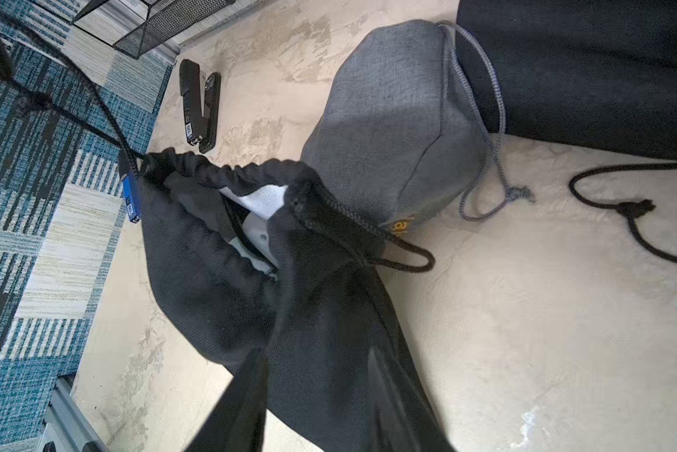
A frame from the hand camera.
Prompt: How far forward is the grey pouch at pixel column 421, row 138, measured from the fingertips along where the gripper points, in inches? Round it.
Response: approximately 6 inches

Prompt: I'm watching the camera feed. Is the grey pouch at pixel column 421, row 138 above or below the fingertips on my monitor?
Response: above

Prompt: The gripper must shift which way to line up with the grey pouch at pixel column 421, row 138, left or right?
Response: right

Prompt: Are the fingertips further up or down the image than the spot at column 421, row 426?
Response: up

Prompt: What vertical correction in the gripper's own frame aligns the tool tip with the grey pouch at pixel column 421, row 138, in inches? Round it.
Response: up by 1 inch

